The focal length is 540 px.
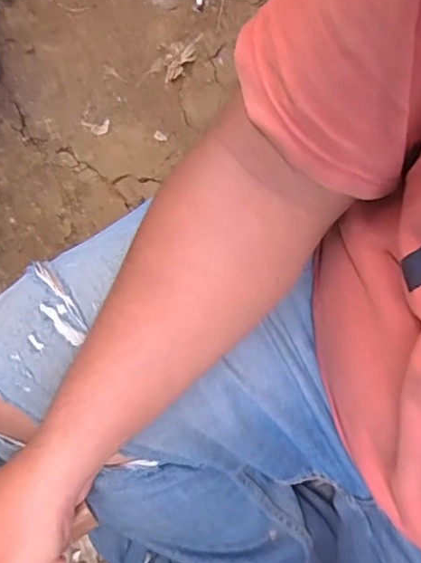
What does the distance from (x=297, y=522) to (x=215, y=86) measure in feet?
1.761

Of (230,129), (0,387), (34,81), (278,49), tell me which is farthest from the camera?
(34,81)

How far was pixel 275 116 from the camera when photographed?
30.3 cm

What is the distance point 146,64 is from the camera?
730 mm

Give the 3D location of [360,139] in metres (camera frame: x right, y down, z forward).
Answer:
(0.075, -0.075, 0.295)

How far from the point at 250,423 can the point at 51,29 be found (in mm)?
597

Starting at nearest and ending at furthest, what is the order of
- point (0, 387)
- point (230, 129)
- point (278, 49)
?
1. point (278, 49)
2. point (230, 129)
3. point (0, 387)

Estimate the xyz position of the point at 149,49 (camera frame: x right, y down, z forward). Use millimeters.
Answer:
(-88, -329, 736)

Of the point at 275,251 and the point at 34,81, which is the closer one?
the point at 275,251

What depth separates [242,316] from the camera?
362mm

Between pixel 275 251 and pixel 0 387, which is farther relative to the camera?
pixel 0 387

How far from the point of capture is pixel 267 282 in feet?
1.182

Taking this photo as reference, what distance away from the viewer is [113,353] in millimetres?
348

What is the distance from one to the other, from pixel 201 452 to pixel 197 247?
179mm

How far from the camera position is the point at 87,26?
72.1cm

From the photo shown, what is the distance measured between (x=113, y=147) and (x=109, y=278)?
0.347m

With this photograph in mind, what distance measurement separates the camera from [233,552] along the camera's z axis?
20.75 inches

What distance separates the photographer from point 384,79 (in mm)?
264

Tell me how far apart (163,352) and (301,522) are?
11.51 inches

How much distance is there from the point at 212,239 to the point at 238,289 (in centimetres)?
3.7

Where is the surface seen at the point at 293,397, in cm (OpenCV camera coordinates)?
(6.0, 8.8, 44.1)

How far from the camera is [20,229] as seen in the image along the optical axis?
2.218ft

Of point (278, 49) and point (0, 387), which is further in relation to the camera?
point (0, 387)
